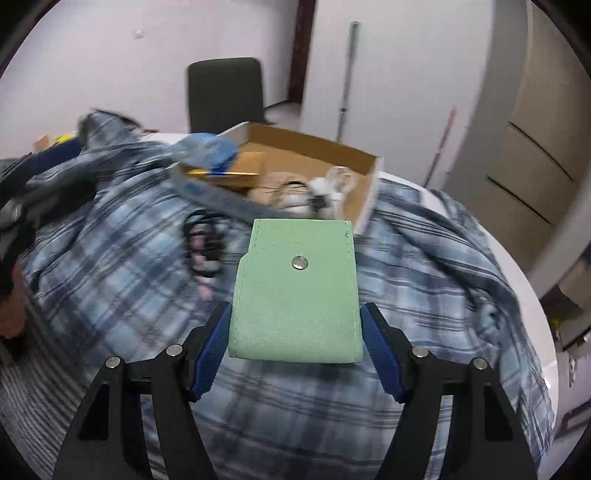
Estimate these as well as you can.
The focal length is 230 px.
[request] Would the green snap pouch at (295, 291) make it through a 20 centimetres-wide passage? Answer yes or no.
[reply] Yes
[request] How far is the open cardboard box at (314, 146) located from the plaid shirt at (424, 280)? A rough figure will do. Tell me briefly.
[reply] ~26 centimetres
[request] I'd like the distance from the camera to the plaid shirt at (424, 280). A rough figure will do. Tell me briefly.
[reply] 22 centimetres or so.
